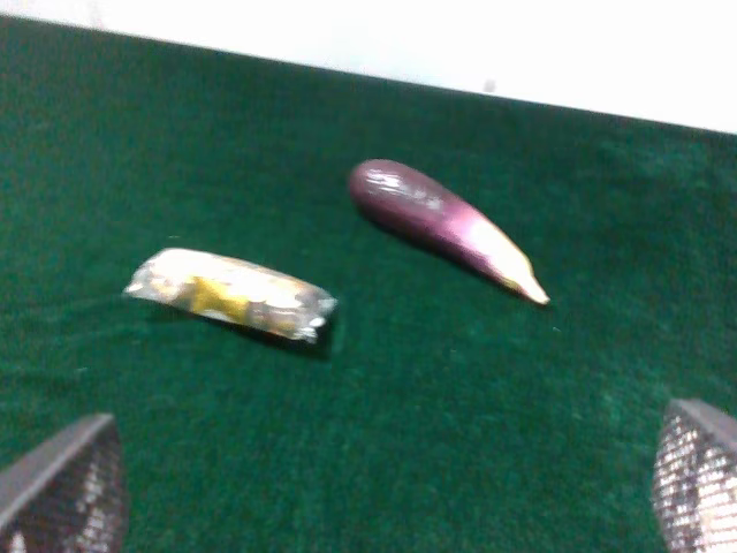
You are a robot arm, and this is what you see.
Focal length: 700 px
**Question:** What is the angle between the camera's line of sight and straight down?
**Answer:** 42 deg

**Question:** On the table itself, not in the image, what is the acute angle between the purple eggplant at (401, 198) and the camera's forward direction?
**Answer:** 58 deg

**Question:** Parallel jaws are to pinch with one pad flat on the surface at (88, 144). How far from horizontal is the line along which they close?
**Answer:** 90 deg

